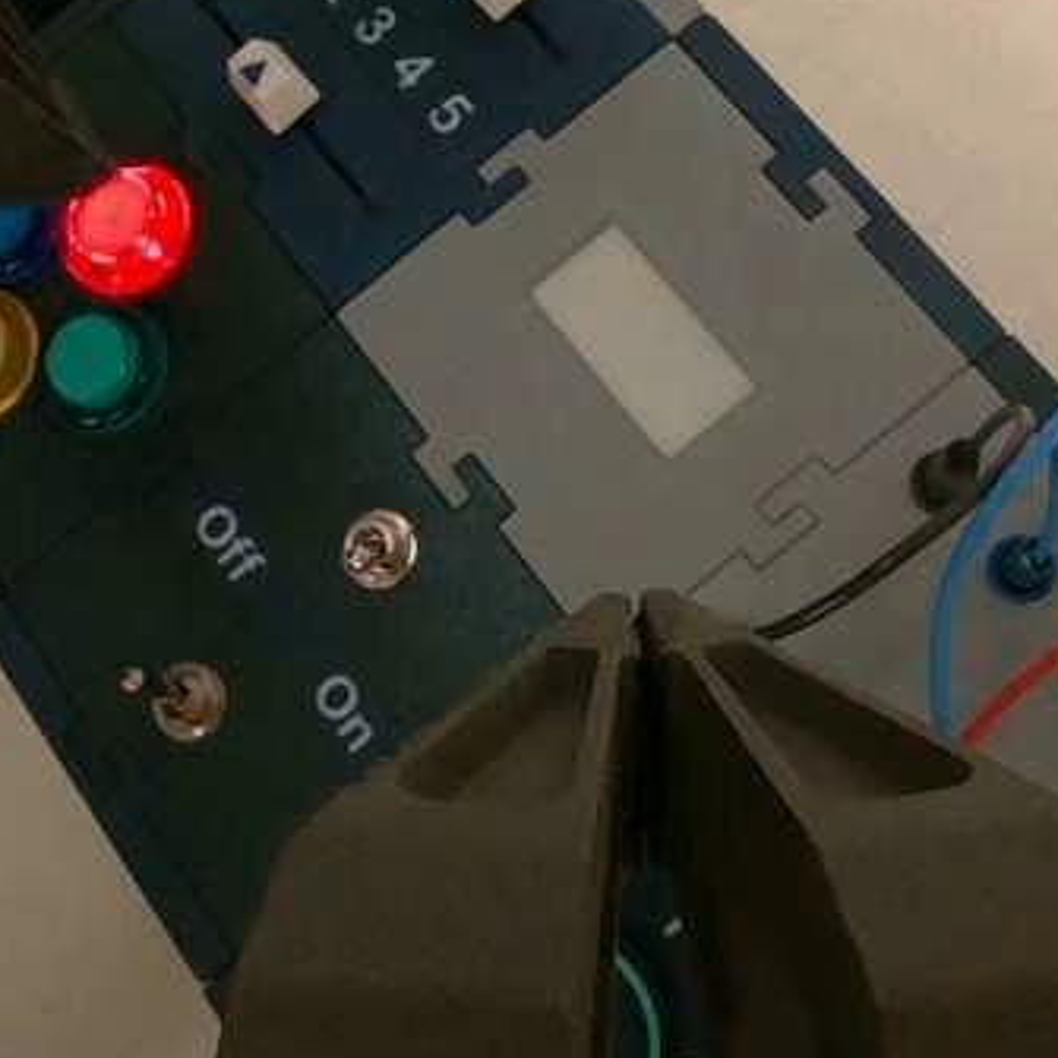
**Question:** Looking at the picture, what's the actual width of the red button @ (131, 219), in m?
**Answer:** Roughly 0.029 m.

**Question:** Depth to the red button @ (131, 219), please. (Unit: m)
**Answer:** Roughly 0.311 m.

